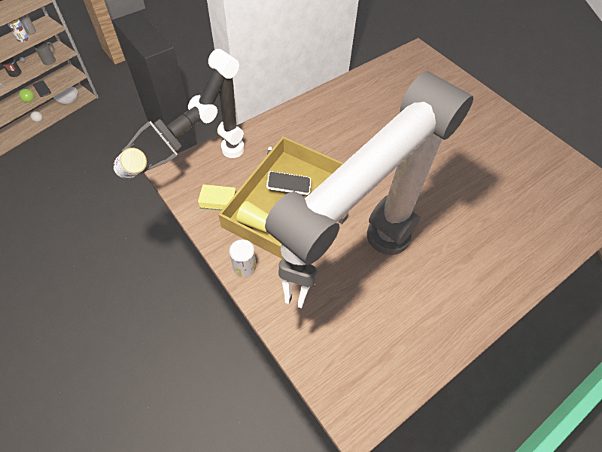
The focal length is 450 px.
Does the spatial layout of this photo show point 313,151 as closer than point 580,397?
Yes

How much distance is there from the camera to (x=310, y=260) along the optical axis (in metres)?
0.93

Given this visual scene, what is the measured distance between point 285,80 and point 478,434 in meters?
2.16

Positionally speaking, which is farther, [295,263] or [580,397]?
[580,397]

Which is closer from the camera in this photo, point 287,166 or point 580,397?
point 287,166

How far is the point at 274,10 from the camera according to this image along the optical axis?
231.5cm

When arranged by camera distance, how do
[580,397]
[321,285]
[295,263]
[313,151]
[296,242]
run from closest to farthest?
[296,242], [295,263], [321,285], [313,151], [580,397]

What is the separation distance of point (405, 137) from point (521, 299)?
746 mm

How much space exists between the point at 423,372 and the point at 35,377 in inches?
70.13

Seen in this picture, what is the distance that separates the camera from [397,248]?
1418 millimetres

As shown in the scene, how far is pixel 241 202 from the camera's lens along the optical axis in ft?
5.00

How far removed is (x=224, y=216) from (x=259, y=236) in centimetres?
13.6

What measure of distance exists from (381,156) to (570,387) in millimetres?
1824

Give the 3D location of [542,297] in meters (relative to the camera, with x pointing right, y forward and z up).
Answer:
(0.745, 1.376, -0.222)

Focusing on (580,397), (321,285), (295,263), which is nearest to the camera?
(295,263)

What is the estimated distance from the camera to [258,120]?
69.32 inches

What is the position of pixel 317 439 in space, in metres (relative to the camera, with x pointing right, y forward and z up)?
(0.074, 1.938, -0.929)

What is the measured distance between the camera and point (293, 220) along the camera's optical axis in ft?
2.96

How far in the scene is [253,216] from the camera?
142.6cm

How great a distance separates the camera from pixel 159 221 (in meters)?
2.53

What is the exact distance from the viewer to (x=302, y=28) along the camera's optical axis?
99.43 inches

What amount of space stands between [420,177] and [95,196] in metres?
2.10

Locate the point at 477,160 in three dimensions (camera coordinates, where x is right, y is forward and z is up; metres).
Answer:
(0.666, 1.679, 0.248)
